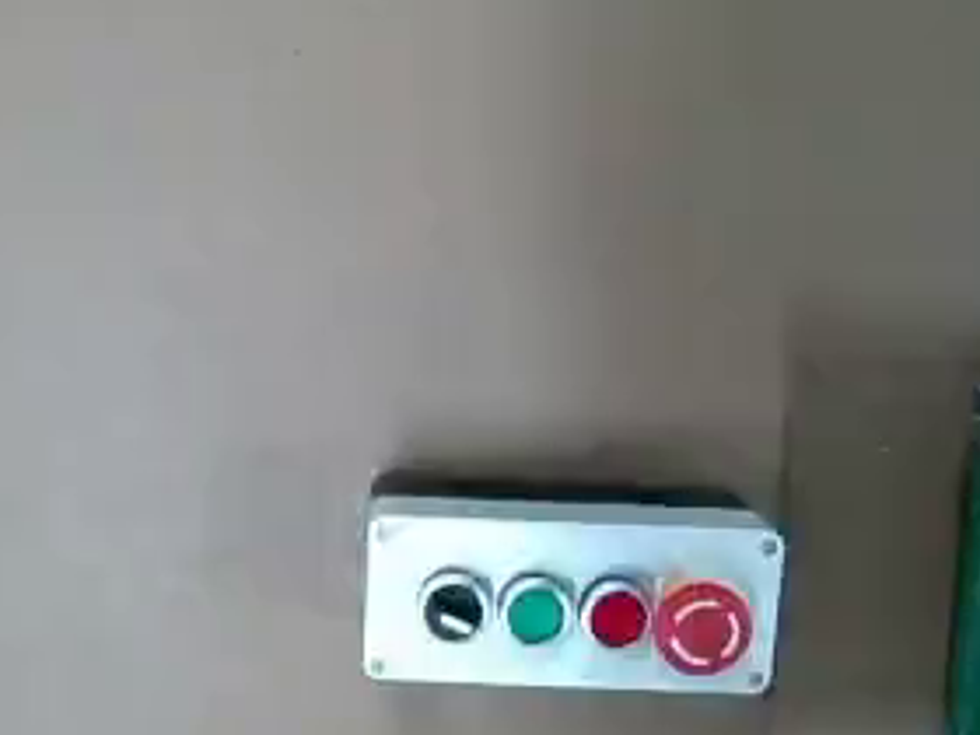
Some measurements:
Q: Should the robot plan a wider path for the control box at pixel 491,589 than for the small red button at pixel 701,628?
A: yes
Q: Would the control box at pixel 491,589 slide through a gap that the small red button at pixel 701,628 only barely fits through?
A: no
